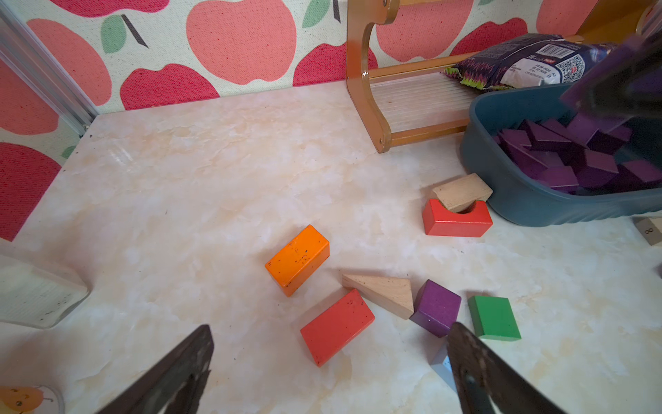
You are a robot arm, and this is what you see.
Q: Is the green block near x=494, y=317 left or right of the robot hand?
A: right
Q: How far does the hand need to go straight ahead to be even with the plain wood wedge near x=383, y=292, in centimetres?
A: about 8.2cm
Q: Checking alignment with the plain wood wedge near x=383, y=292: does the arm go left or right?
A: right
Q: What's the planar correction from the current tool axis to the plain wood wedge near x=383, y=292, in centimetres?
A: right by 4.9cm, down by 6.6cm
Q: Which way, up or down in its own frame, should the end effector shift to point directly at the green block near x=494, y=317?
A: down
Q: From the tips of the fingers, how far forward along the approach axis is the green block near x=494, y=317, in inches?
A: about 2.8in
